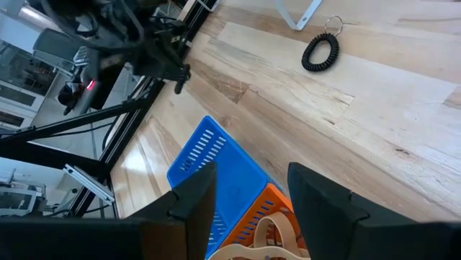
To aim the TCP right at the orange basket at (271,203), is that up or down in the image?

down

Tell me how much farther the gripper must advance to line up with the blue basket at (212,146). In metres, please.

0.238

how much left or right till im lined up with the orange basket at (271,203)
In metres, please.

right: 0.031

